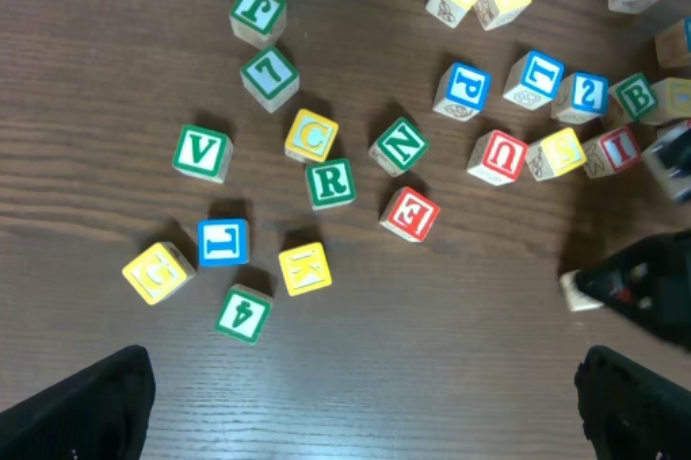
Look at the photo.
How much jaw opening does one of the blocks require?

3.1 cm

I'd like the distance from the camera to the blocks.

30.5 cm

